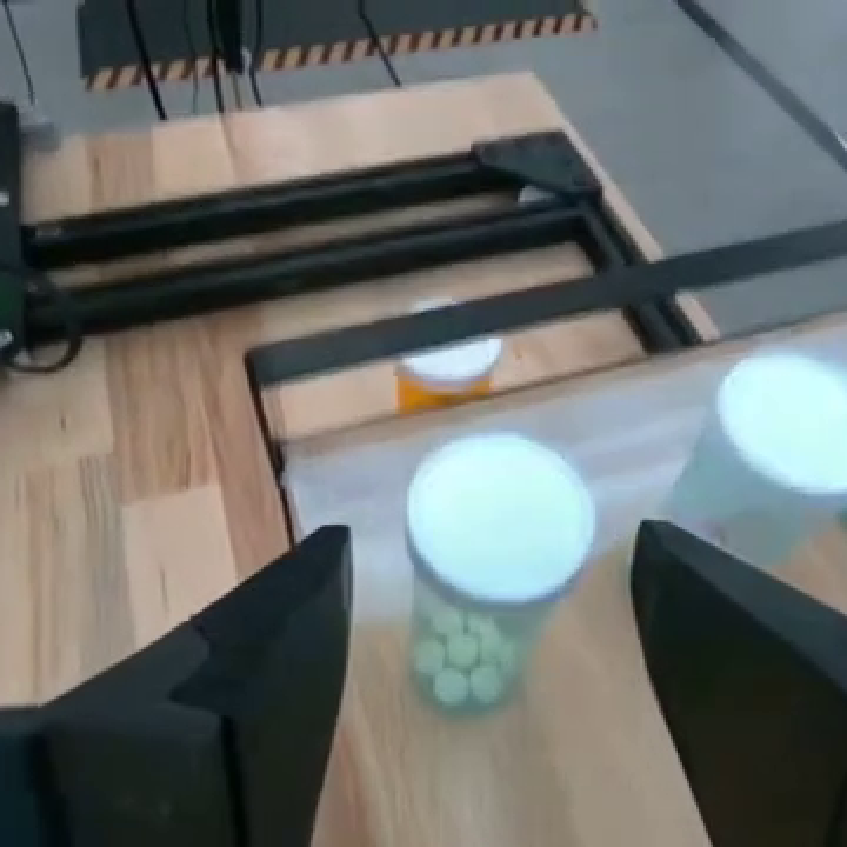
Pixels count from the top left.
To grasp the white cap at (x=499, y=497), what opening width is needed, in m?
0.025
